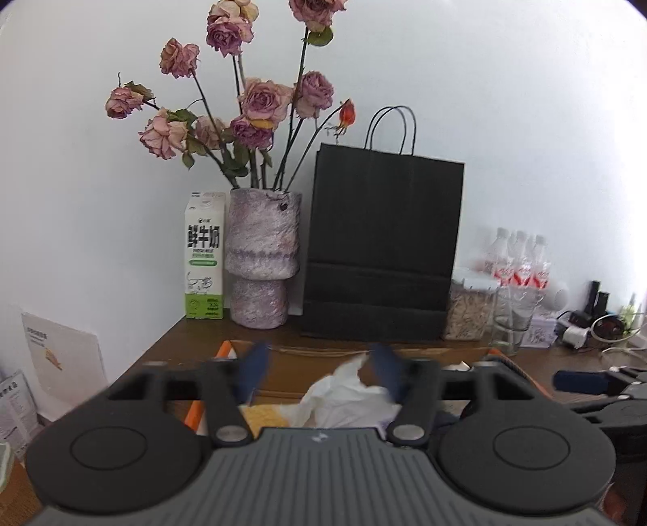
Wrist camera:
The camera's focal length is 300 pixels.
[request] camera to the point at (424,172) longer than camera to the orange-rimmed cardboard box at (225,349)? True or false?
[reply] True
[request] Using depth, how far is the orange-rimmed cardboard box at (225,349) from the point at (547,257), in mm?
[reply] Approximately 734 millimetres
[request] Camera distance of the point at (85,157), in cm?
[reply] Approximately 55.3 centimetres
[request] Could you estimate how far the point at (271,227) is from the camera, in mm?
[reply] Approximately 476 millimetres
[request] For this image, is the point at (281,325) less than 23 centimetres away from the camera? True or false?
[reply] False
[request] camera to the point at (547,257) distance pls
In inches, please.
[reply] Approximately 23.4 inches
